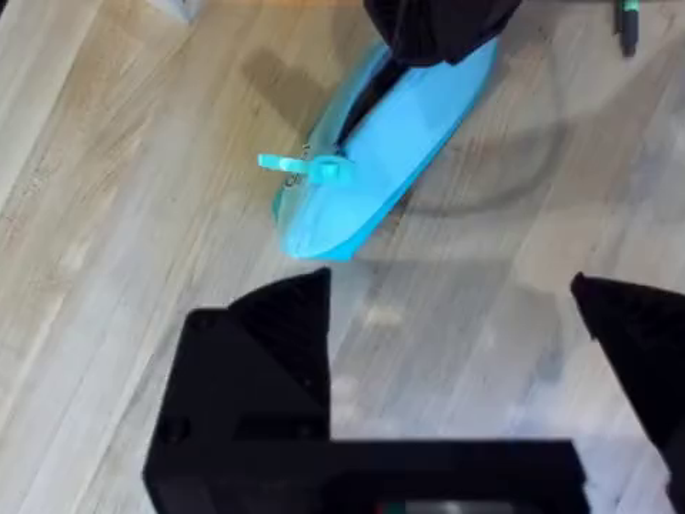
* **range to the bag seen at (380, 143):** 34 cm
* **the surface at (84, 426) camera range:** 43 cm
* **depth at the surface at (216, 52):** 44 cm
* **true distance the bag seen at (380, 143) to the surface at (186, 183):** 19 cm
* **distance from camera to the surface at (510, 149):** 41 cm
